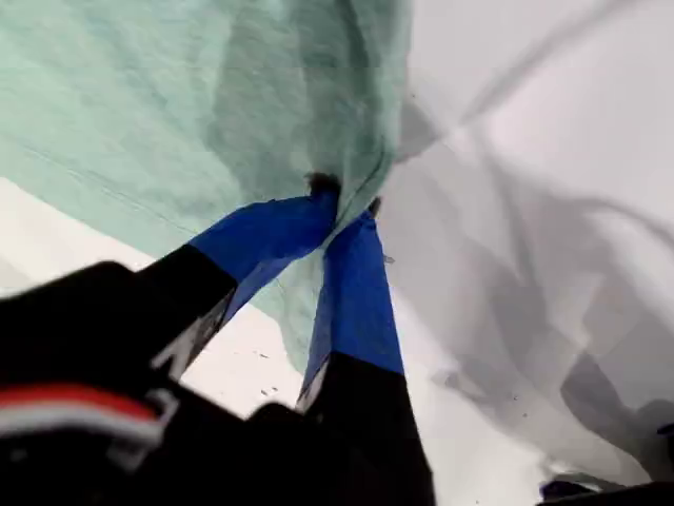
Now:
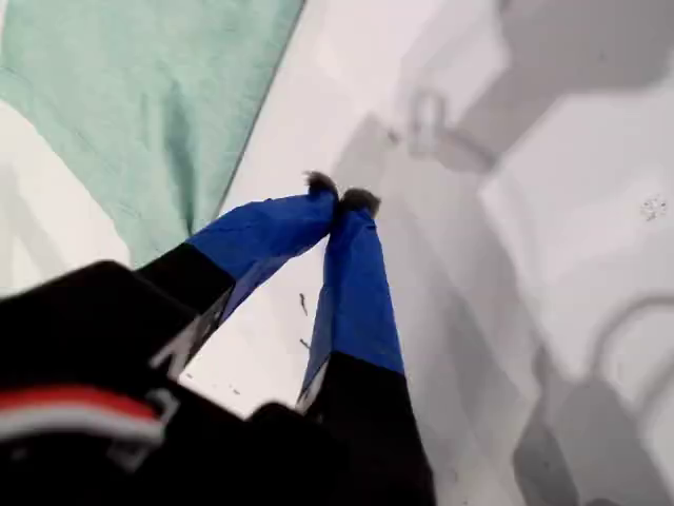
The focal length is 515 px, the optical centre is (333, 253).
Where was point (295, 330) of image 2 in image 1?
hidden
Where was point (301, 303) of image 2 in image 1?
hidden
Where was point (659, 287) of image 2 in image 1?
out of view
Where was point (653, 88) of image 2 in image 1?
out of view
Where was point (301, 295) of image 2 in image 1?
hidden
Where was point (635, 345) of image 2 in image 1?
out of view
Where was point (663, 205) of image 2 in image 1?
out of view
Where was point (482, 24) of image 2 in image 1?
out of view
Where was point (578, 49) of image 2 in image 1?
out of view
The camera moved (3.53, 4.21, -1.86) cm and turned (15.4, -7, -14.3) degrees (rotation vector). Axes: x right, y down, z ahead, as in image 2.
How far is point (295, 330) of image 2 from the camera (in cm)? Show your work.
Match in image 1: hidden, so can't triangulate
Estimated depth ≈ 24.6 cm
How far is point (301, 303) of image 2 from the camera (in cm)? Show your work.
Match in image 1: hidden, so can't triangulate
Estimated depth ≈ 23.8 cm
